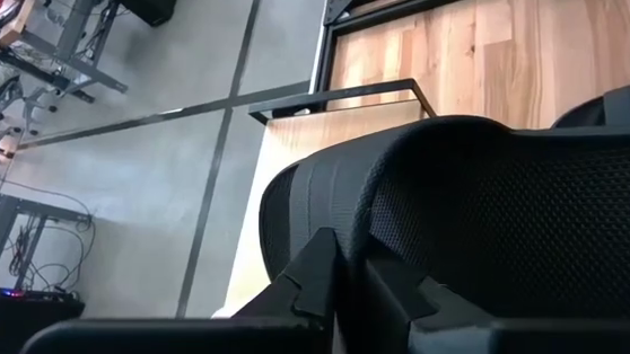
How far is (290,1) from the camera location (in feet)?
7.49

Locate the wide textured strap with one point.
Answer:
(381, 237)

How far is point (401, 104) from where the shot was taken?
1.191 feet

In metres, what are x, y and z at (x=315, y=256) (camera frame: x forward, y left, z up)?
(0.084, 0.000, -0.018)

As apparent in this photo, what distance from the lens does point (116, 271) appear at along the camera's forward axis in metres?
2.34

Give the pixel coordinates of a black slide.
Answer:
(517,203)

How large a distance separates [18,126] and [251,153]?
3515mm

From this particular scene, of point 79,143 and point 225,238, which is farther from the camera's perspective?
point 79,143

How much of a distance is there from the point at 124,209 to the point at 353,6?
7.891ft

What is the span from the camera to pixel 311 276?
0.07 metres

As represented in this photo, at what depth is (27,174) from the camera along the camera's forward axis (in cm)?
378.5

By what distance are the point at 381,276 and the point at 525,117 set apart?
0.45m

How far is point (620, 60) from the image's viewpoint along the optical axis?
1.318 feet

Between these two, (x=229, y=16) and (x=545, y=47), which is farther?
(x=229, y=16)

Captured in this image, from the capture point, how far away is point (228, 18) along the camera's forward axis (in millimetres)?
2632

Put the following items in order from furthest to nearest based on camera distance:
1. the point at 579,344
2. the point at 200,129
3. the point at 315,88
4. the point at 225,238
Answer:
1. the point at 200,129
2. the point at 225,238
3. the point at 315,88
4. the point at 579,344

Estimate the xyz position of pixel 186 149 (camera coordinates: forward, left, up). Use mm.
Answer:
(2366, 828, 178)

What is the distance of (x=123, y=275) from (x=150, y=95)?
1405mm

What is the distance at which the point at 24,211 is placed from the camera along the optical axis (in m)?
2.43
